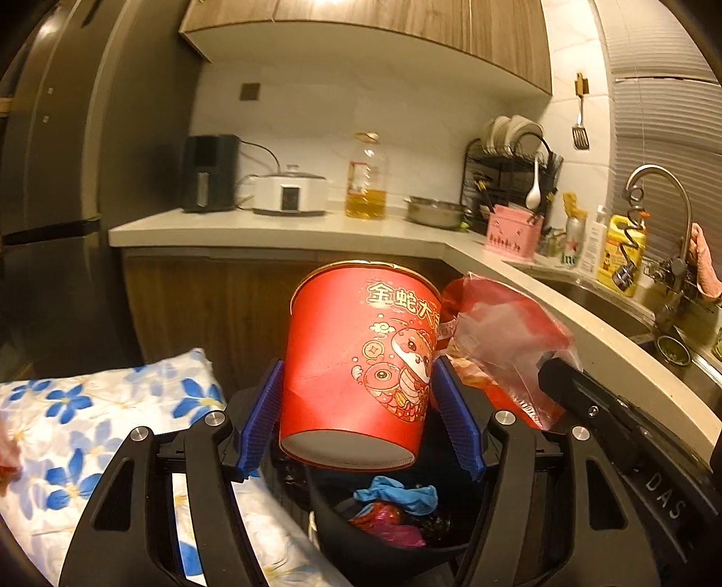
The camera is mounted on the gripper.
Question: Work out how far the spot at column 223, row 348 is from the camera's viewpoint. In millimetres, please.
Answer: 765 millimetres.

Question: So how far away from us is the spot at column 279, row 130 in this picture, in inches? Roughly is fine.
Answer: 40 inches.

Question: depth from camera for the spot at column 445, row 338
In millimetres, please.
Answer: 147 millimetres.

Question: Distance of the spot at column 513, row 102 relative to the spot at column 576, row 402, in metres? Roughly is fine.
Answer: 1.57 metres.

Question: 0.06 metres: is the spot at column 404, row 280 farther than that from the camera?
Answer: Yes.

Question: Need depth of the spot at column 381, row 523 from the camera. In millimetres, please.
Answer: 310 millimetres.

